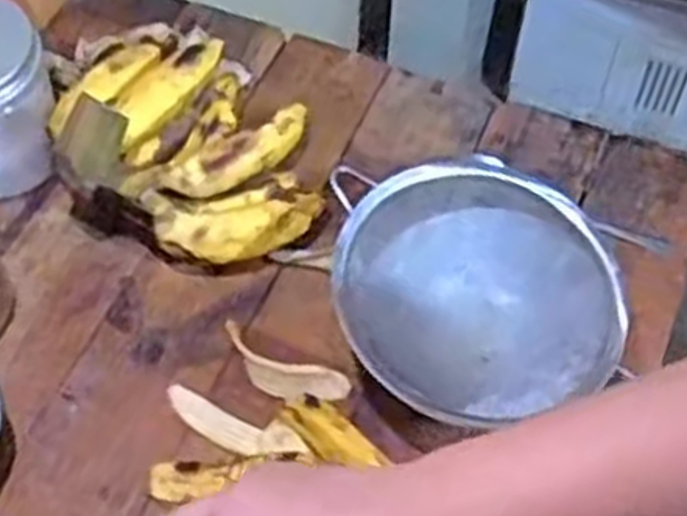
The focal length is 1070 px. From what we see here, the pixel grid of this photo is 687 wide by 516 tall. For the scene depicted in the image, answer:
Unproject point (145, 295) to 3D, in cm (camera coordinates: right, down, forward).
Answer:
(-12.7, 2.4, 70.1)

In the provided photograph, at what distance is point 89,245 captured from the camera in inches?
28.44

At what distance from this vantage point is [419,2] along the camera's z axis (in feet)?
5.400

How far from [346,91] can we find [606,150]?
0.654ft

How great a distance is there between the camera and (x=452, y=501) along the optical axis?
427mm

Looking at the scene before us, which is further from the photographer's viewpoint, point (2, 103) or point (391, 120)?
point (391, 120)

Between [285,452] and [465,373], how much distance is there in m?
0.121

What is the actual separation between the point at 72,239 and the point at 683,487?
1.499 feet

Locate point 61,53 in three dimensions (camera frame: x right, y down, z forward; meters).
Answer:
(-0.209, -0.152, 0.812)

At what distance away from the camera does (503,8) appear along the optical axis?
1643mm

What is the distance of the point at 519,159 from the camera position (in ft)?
2.535

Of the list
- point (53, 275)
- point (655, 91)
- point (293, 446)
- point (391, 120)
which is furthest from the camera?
point (655, 91)

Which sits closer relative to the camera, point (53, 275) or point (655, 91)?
point (53, 275)

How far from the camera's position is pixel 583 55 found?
1.702 meters

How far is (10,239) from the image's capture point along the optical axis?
0.734 metres

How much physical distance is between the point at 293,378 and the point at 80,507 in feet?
0.466

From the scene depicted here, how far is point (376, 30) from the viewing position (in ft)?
5.584

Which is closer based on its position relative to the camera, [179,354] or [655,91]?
[179,354]

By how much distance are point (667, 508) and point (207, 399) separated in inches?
12.84

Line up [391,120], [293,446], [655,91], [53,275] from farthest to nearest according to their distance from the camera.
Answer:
[655,91], [391,120], [53,275], [293,446]

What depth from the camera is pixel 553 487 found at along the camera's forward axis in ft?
1.382

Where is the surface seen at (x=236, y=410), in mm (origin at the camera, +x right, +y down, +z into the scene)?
(-65, 93, 659)

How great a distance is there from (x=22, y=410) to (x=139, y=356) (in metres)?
0.075
